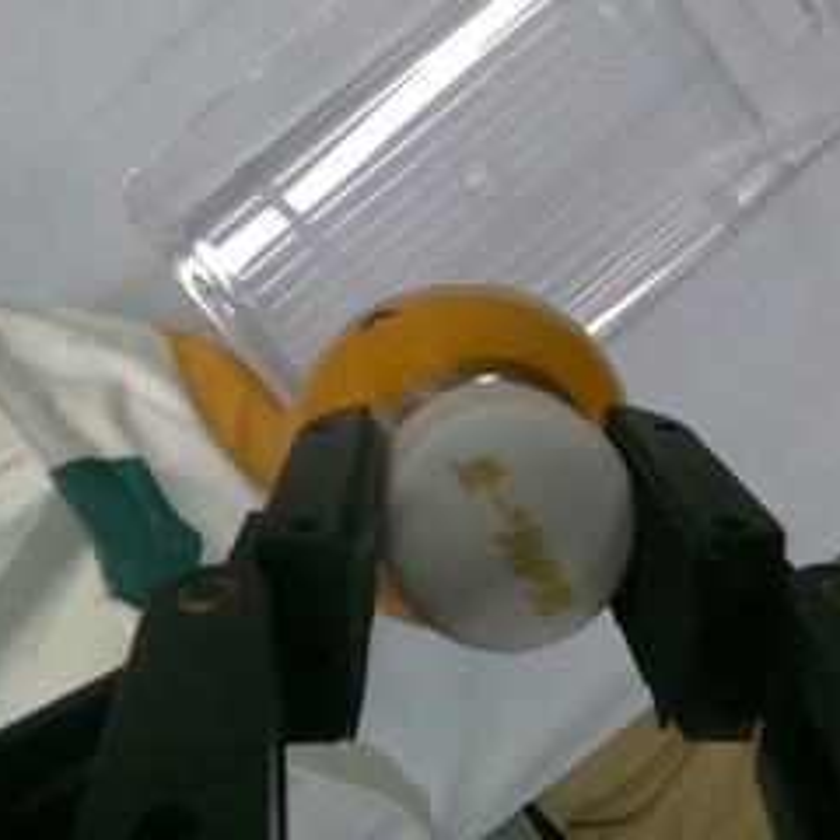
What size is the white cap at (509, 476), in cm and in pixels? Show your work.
True span ~ 3.2 cm
Edge pixels: (509, 383), (509, 649)
Apparent span = 649 - 383 = 266 px
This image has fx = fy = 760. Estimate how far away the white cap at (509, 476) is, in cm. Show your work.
Distance = focal length * true span / apparent span = 760 * 3.2 / 266 = 9.1 cm
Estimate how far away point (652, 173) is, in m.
0.358
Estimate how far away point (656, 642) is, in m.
0.085
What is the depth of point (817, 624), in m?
0.065
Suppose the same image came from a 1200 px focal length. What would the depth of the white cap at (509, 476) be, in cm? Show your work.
Distance = focal length * true span / apparent span = 1200 * 3.2 / 266 = 14.4 cm
